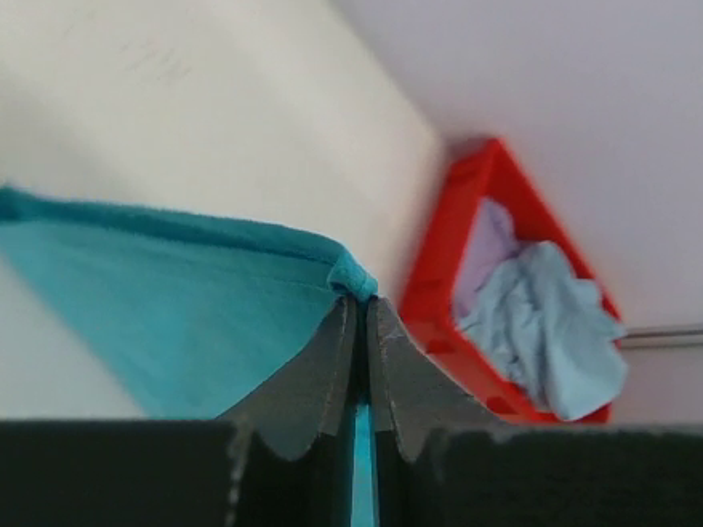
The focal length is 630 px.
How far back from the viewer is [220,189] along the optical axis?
56.6 centimetres

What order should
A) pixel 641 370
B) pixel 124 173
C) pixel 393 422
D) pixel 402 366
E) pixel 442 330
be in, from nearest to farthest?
pixel 393 422 → pixel 402 366 → pixel 124 173 → pixel 442 330 → pixel 641 370

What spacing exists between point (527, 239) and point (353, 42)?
0.404 m

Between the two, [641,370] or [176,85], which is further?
[641,370]

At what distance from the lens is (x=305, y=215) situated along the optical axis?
2.088ft

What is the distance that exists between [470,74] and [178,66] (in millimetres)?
368

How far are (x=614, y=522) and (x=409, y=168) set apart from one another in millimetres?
751

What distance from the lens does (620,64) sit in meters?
0.670

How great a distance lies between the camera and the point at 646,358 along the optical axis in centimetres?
109.5

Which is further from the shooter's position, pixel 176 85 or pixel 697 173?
pixel 697 173

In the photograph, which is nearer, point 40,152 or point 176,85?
point 40,152

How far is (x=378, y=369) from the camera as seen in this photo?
97 millimetres

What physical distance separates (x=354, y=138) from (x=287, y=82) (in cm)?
10.5

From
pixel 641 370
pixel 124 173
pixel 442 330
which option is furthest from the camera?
pixel 641 370

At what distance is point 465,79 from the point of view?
76.6 centimetres

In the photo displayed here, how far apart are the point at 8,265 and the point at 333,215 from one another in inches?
12.62

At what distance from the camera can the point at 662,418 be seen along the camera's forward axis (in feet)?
3.330

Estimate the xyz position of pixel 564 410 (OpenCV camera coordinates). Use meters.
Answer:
(0.293, 0.204, 0.862)

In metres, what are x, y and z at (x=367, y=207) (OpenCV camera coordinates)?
(0.017, -0.062, 0.706)

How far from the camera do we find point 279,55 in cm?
63.5

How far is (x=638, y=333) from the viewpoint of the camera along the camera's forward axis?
3.614 feet

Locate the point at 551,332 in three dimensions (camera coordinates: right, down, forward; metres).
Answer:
(0.269, 0.094, 0.839)

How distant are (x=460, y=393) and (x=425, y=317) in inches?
24.48
